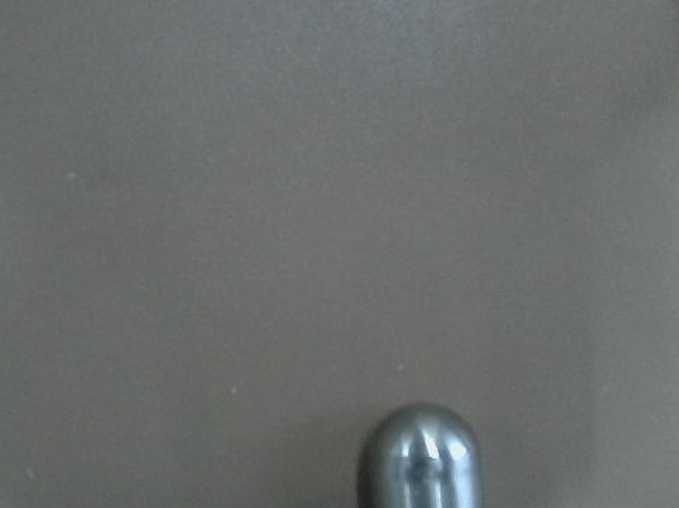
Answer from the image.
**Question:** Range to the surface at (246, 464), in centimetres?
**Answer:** 15.6 cm

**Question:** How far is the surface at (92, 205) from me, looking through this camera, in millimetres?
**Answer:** 151 mm

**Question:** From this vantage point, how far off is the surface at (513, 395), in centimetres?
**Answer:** 15.9 cm

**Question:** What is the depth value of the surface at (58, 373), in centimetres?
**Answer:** 15.3 cm

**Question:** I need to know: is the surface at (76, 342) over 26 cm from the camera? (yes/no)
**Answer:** no

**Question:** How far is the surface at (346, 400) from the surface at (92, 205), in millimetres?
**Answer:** 76 mm

